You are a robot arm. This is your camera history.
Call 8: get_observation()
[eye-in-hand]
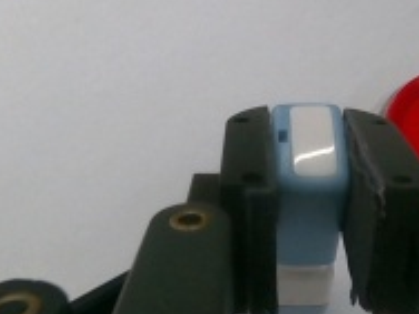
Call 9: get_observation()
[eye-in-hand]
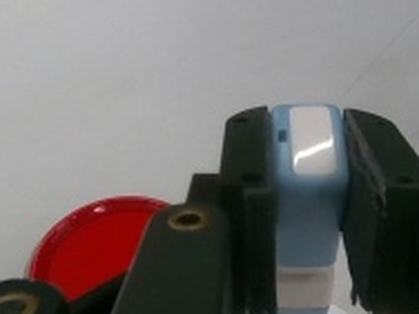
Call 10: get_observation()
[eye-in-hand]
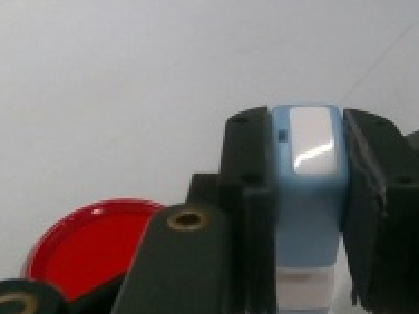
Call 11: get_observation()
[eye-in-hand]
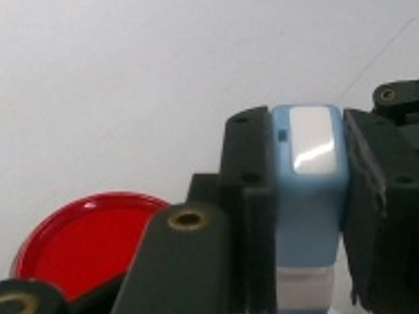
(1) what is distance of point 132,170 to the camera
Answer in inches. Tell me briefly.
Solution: Somewhere near 10.2 inches.
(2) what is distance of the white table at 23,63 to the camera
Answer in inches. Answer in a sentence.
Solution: The camera is 12.8 inches from the white table at 23,63.
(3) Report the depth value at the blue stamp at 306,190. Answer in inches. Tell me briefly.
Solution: Approximately 3.9 inches.
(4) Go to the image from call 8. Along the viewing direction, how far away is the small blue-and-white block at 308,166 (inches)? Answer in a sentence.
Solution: I'd say 4.0 inches.
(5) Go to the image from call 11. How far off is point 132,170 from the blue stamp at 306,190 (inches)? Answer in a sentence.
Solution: They're about 6.7 inches apart.
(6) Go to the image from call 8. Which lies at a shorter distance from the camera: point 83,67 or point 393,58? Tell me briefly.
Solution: Looks like point 393,58.
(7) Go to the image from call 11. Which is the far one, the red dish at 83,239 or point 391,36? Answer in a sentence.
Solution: That's point 391,36.
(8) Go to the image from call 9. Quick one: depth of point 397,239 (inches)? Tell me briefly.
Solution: 3.2 inches.
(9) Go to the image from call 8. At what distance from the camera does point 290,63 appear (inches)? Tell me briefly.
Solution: Roughly 9.0 inches.
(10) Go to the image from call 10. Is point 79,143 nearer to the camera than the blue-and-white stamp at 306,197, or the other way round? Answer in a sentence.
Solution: That would be the blue-and-white stamp at 306,197.
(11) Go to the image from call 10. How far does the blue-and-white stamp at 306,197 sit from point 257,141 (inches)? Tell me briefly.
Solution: Roughly 0.6 inches.
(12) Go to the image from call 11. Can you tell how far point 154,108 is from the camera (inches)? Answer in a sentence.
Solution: That's 11.8 inches.
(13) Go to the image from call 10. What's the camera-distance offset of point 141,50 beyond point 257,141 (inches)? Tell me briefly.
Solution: About 10.1 inches further away.
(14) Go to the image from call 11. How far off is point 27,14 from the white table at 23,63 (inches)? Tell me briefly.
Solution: ~2.6 inches
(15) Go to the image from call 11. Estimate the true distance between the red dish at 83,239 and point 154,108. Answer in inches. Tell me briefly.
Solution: Around 4.5 inches, point to point.
